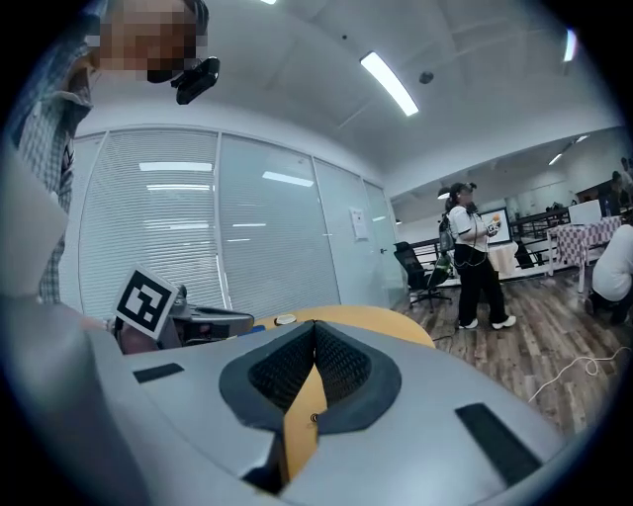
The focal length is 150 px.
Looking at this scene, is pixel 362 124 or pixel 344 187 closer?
pixel 344 187

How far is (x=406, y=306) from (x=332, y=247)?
1641 mm

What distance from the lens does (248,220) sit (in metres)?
1.122

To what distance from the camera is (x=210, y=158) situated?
3.161ft

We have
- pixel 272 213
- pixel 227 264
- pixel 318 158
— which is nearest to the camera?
pixel 227 264

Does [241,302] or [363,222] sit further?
[363,222]

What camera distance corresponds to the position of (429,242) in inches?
107.90

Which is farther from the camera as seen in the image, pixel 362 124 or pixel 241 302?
pixel 362 124

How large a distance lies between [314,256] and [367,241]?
1.024 meters

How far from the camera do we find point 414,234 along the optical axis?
5.086m

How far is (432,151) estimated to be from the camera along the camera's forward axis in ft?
7.155

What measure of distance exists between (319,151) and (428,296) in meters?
2.662

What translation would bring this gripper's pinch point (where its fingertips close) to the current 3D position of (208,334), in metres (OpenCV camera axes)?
(-0.131, 0.056, 0.044)

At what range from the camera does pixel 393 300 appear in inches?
93.33

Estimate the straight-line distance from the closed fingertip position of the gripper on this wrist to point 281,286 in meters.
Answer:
1.160

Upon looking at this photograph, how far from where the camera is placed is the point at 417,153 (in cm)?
240.6

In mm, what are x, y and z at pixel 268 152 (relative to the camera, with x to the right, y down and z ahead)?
(-495, -987, 1336)

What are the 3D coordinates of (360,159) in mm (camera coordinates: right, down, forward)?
(825, -1695, 2525)

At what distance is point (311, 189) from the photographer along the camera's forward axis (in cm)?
160.4

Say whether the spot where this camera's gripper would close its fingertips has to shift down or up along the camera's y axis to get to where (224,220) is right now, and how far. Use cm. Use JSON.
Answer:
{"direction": "up", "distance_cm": 26.2}

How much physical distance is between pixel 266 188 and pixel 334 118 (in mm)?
2225

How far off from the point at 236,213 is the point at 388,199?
298.0cm

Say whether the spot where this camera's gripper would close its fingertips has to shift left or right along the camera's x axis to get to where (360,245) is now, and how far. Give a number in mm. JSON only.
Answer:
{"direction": "right", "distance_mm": 605}

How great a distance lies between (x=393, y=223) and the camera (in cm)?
287.3

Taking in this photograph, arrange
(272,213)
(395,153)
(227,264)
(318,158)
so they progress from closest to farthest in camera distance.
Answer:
(227,264) < (272,213) < (318,158) < (395,153)

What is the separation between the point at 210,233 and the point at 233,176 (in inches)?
20.86

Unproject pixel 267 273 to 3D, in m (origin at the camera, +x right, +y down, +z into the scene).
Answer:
(-0.393, 0.194, 1.147)
